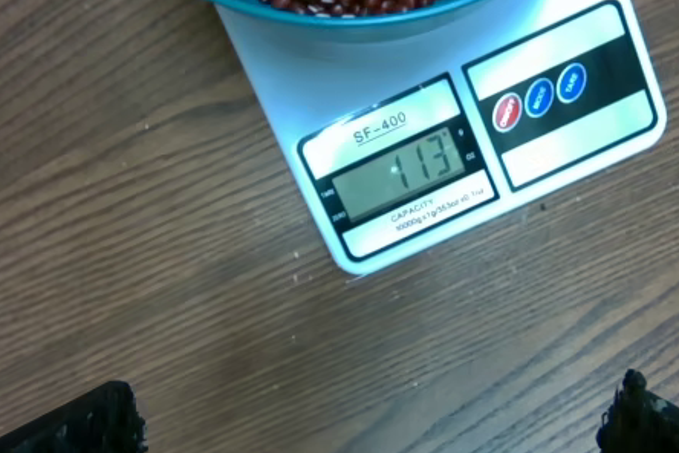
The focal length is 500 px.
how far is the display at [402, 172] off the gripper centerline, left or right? right by 0.3 in
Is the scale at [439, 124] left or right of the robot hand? right
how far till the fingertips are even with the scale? 5.2 in
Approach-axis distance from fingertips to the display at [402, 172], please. 4.9 in
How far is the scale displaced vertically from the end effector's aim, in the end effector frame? up by 0.9 in
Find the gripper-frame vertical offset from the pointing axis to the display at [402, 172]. up by 0.2 in
